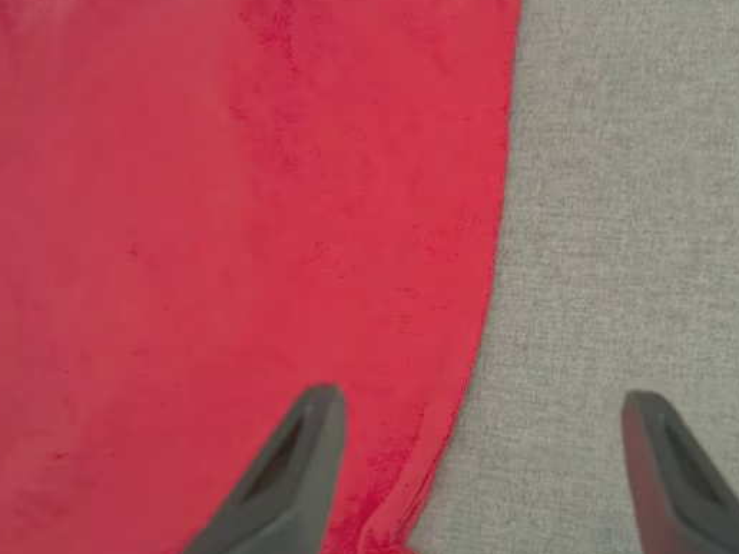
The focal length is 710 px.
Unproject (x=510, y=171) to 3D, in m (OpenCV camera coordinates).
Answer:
(0.054, -0.040, 0.265)

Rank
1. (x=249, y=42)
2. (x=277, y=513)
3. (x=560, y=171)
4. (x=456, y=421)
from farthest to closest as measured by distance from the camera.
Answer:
(x=249, y=42)
(x=560, y=171)
(x=456, y=421)
(x=277, y=513)

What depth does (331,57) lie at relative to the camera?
314mm

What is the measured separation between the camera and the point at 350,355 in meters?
0.249

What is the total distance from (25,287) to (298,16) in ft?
0.542

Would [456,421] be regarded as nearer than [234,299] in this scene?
Yes

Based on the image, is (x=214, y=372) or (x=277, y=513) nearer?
(x=277, y=513)

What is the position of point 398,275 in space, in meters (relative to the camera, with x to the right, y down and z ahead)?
(0.011, 0.000, 0.256)

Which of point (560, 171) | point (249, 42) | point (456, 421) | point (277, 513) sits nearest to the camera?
point (277, 513)

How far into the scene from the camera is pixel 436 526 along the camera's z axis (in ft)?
0.736

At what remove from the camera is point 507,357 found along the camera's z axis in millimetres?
237

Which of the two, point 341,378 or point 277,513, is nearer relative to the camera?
point 277,513

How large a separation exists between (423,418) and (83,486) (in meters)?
0.134

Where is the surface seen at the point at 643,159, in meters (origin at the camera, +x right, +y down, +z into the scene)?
(0.100, -0.043, 0.251)

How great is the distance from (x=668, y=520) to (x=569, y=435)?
14.8 cm

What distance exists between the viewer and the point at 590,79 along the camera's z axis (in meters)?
0.272

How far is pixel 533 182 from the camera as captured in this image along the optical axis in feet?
0.853

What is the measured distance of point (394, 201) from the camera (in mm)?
274

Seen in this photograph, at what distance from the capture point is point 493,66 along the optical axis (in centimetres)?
28.6

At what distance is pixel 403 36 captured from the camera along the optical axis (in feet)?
1.008

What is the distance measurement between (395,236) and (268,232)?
53 mm

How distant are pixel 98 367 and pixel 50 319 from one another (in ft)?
0.112

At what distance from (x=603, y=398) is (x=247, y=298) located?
137 mm
